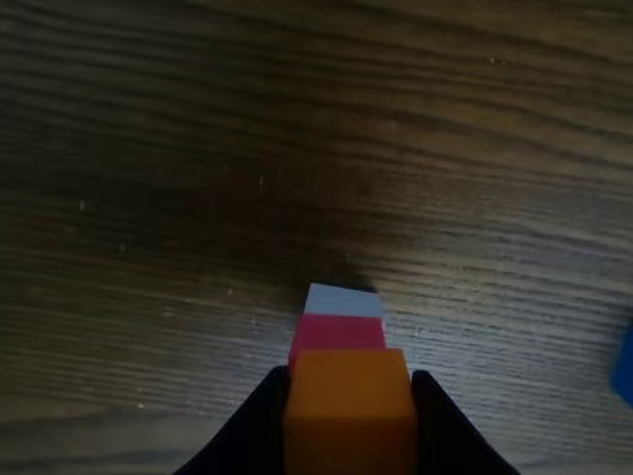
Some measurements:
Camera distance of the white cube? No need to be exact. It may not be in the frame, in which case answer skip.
The distance between the lens and the white cube is 6 in.

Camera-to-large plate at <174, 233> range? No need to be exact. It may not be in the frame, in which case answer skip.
skip

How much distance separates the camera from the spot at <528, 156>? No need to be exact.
The camera sees the spot at <528, 156> at a depth of 6 in.

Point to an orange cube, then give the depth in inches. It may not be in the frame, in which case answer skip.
<348, 412>, 3 in

